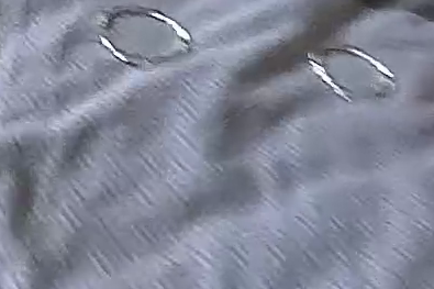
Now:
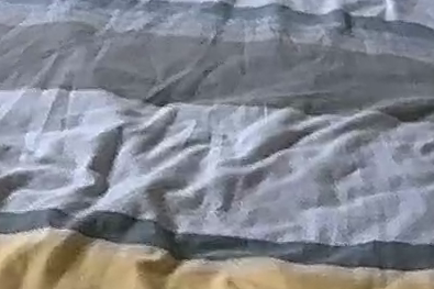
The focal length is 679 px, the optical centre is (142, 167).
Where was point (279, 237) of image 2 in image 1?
out of view
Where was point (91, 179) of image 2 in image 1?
out of view
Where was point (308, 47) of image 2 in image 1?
out of view
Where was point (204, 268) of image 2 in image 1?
out of view
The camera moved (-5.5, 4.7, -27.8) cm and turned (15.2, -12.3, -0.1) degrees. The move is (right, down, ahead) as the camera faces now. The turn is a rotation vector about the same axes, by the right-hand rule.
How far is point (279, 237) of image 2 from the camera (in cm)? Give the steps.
In image 1: out of view, so can't triangulate
Depth ~ 46.5 cm
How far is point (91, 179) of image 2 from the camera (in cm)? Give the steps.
In image 1: out of view, so can't triangulate
Depth ~ 51.1 cm
